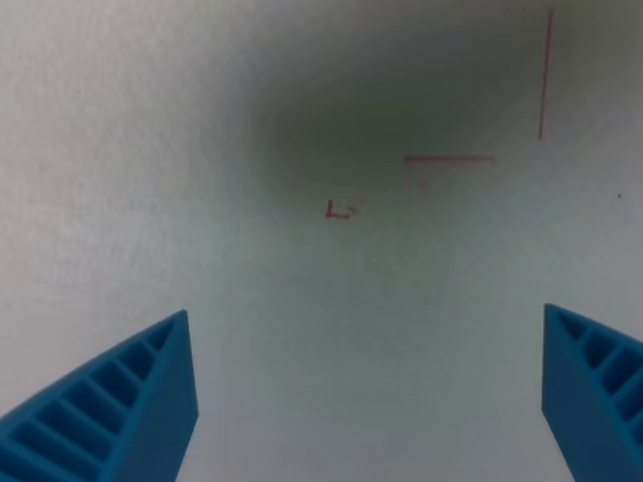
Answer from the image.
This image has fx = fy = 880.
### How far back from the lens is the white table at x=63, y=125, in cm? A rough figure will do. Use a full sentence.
The white table at x=63, y=125 sits 32 centimetres from the camera.

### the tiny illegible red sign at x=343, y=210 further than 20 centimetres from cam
Yes

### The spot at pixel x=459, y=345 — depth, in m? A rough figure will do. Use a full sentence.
The camera sees the spot at pixel x=459, y=345 at a depth of 0.36 metres.

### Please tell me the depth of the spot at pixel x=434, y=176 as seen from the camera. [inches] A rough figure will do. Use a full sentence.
The range from the camera to the spot at pixel x=434, y=176 is 13 inches.

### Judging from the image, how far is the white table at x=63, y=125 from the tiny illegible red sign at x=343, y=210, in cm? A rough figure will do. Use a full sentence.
A straight line from the white table at x=63, y=125 to the tiny illegible red sign at x=343, y=210 would be 10 centimetres long.

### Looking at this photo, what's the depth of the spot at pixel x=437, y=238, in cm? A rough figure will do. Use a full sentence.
The spot at pixel x=437, y=238 appears at a camera distance of 34 centimetres.

